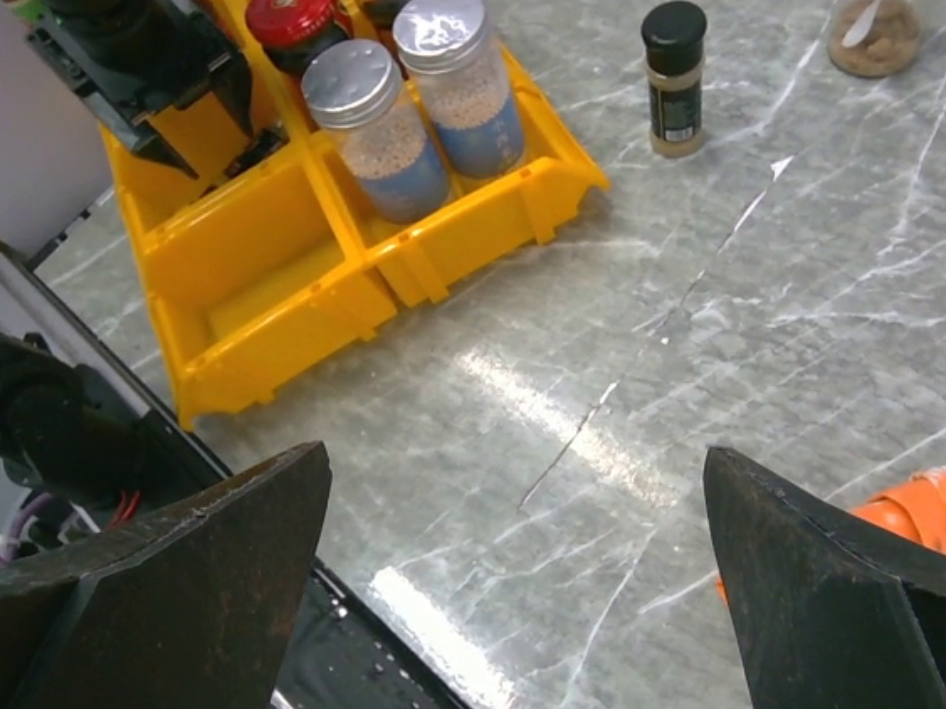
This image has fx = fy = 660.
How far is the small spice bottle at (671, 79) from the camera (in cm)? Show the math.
Actual size ≈ 3.5 cm
Opposite edges: (649, 79), (701, 79)
Size in the image = 701 - 649 = 52 px
Distance from the camera = focal length * actual size / size in the image = 660 * 3.5 / 52 = 44.4 cm
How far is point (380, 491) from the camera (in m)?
0.45
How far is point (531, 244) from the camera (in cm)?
49.5
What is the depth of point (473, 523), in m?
0.42
